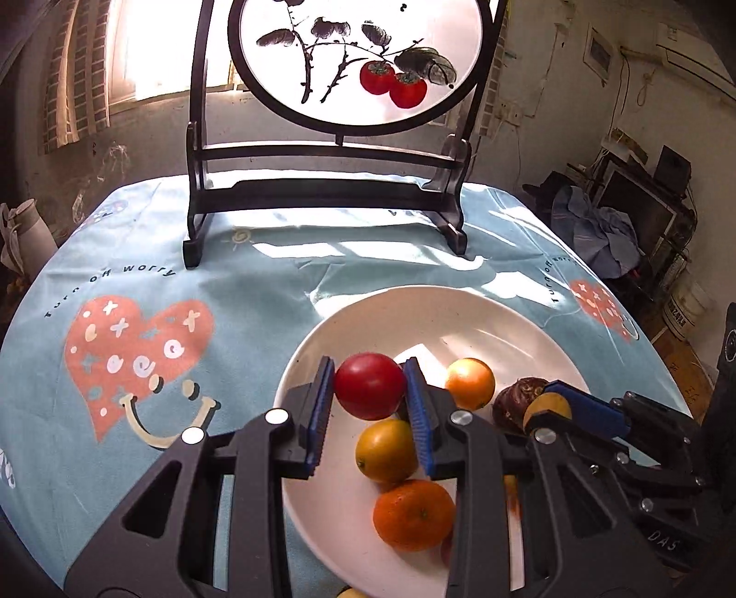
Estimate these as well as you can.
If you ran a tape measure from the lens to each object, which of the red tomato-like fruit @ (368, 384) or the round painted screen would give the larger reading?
the round painted screen

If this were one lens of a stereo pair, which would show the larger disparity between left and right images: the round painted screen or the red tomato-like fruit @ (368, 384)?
the red tomato-like fruit

